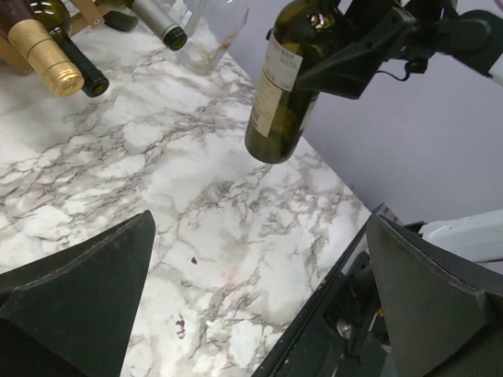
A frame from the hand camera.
Question: Let's figure out how wide the gold foil cap @ [28, 35] is. Answer in a sentence.
Answer: I'd put it at 1.0 in.

Question: distance from camera to the gold foil cap @ [28, 35]? Tell me briefly.
Answer: Looks like 11.9 in.

